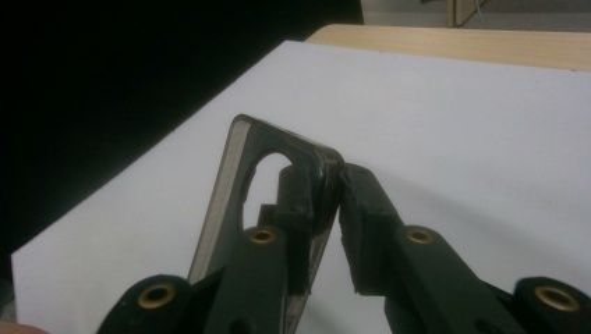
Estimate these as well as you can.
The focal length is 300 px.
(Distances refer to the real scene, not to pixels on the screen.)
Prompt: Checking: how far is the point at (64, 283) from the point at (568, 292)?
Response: 39 cm.

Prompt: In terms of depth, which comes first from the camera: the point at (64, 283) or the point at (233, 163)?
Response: The point at (233, 163).

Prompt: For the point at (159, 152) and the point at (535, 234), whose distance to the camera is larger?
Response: The point at (159, 152).

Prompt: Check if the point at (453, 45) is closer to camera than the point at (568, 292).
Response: No.

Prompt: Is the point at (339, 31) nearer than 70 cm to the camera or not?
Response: Yes.

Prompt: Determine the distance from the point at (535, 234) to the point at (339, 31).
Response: 44 cm.

